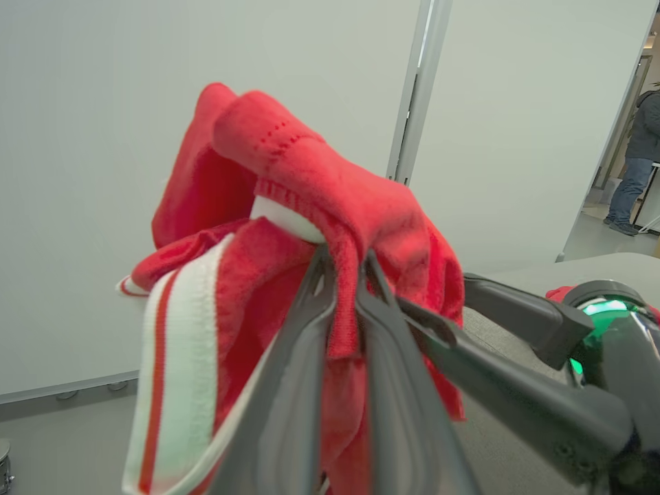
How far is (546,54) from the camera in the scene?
2.910 ft

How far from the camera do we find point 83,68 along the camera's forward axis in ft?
1.455

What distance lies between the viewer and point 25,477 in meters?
0.528

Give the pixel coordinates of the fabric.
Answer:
(343, 268)

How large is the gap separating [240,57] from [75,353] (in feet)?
1.949

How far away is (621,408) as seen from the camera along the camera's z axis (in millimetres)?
93

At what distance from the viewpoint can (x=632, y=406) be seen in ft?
0.312

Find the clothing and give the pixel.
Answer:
[306,179]

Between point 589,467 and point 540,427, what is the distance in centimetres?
1.6

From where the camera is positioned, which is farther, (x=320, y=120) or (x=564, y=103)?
(x=564, y=103)

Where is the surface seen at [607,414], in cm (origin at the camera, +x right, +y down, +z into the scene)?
(7.6, 4.6, 8.9)

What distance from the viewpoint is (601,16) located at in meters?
0.937

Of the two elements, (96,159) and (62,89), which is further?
(96,159)

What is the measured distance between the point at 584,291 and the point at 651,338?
0.062 metres

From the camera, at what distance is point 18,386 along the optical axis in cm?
57.5

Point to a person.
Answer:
(650, 152)

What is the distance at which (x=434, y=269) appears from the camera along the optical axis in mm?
133

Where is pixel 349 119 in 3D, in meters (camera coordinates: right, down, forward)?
(0.042, -0.263, 0.681)

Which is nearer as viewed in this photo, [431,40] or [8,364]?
[8,364]

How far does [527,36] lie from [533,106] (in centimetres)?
20.0
